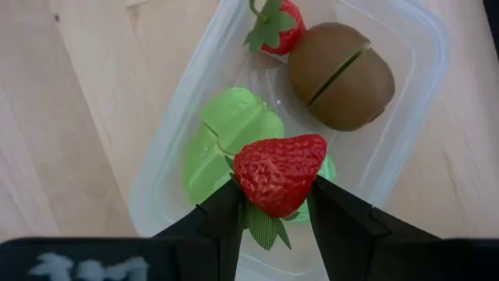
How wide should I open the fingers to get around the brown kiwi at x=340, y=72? about 47 millimetres
